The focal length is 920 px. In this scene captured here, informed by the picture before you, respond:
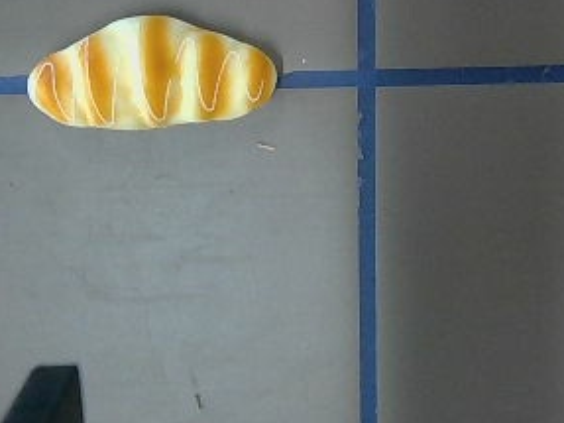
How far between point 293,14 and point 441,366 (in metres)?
0.224

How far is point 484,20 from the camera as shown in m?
0.503

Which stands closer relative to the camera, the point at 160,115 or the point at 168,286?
the point at 160,115

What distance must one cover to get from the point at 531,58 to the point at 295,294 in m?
0.191

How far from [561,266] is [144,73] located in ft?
0.857

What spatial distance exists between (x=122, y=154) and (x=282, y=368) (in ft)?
0.521

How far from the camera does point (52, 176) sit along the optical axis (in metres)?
0.538

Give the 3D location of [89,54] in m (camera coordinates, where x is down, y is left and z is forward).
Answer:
(-0.085, 0.104, 0.494)

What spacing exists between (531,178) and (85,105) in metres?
0.253

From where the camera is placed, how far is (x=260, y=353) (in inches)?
21.88

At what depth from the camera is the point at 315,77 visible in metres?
0.516

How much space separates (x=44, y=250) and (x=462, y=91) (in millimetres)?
261

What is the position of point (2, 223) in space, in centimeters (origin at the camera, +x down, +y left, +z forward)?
(0.7, 16.5, 54.7)

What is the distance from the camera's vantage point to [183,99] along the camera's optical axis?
1.625 feet

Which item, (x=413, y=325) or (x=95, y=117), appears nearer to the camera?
(x=95, y=117)

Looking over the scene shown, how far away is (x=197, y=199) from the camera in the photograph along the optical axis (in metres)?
0.536

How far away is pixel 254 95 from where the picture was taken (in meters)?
0.498

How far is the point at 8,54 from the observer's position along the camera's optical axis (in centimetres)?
52.3

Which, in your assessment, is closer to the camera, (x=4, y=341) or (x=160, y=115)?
(x=160, y=115)

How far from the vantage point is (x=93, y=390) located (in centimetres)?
56.8

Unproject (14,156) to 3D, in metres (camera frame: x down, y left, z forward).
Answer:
(-0.032, 0.156, 0.537)
